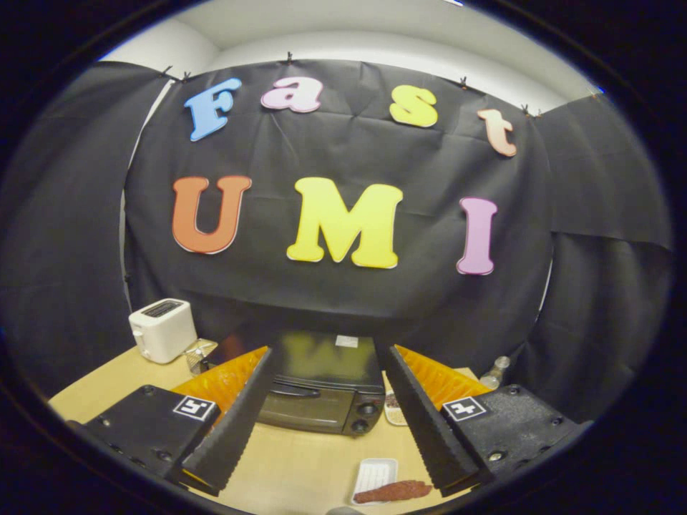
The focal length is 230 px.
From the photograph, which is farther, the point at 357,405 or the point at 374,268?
the point at 374,268

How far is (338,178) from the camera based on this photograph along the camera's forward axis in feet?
2.397

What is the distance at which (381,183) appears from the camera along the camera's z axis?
0.738 m

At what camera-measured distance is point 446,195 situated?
0.739 meters

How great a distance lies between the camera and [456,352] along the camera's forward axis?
2.507 ft

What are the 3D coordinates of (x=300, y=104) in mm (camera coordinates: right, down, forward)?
(-153, -668, 675)

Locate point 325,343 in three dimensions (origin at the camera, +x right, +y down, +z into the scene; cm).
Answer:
(-4.0, 22.6, 49.2)

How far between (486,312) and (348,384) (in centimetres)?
70.6

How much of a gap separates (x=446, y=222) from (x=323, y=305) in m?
0.536

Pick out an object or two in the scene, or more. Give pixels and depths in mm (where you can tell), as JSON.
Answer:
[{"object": "crinkled clear wrapper", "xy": [200, 355]}, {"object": "toaster oven", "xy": [321, 390], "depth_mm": 307}, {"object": "white toaster", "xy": [164, 330], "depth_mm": 464}, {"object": "small white tray", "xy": [374, 475]}, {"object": "small bottle", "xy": [496, 372], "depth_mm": 609}]

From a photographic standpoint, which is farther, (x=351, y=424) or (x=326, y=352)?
(x=326, y=352)

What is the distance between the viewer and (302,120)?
0.692m

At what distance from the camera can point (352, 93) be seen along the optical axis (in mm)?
688

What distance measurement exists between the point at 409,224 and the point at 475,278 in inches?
13.49

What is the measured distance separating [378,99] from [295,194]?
0.570 meters

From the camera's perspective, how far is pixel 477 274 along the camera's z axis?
2.460ft

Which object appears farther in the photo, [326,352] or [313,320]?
[313,320]

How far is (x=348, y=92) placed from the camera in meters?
0.687
